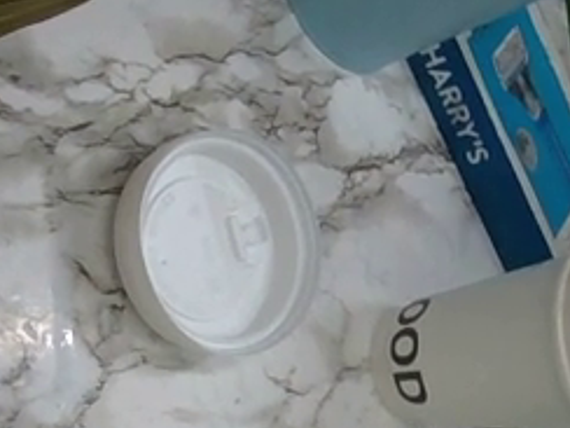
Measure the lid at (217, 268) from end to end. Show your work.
Actual size: about 9.0 cm
Edge pixels: (217, 132), (217, 351)
Size in pixels = 351 - 132 = 219 px
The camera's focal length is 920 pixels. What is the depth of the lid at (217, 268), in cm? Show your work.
Distance from the camera = focal length * actual size / size in pixels = 920 * 9.0 / 219 = 37.8 cm
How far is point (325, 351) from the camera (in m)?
0.45
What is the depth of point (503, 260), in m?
0.56
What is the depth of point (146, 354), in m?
0.38
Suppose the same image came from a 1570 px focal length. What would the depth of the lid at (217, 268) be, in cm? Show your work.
Distance from the camera = focal length * actual size / size in pixels = 1570 * 9.0 / 219 = 64.5 cm
